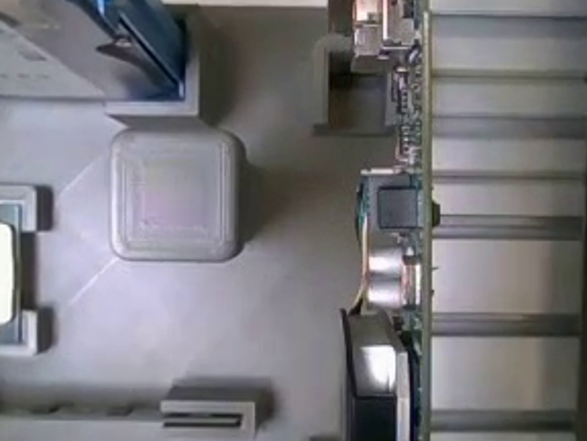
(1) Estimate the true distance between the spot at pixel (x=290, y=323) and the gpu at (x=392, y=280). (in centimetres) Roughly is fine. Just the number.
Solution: 15
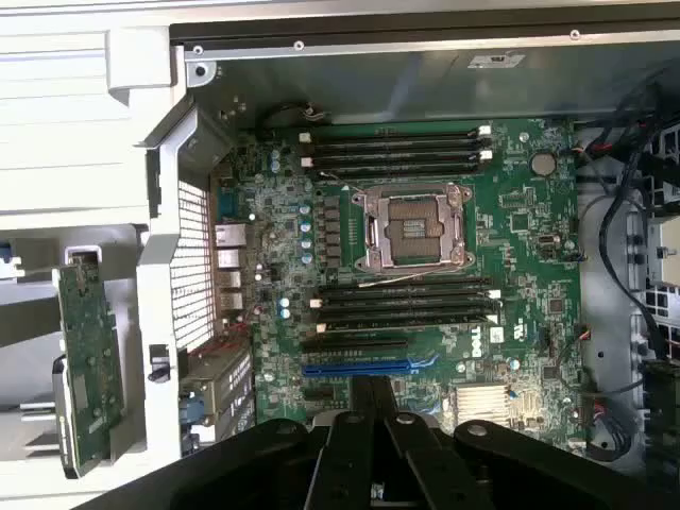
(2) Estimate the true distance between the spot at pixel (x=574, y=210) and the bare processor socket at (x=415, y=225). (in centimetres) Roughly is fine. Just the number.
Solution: 14
